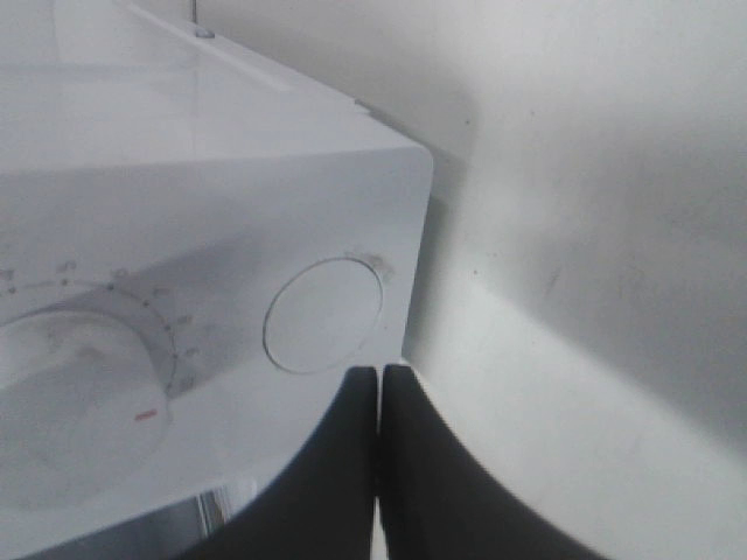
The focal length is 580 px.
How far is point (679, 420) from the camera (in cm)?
12.1
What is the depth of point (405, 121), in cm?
18.5
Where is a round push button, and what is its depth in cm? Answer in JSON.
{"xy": [323, 316], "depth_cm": 15.2}
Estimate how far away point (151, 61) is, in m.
0.20
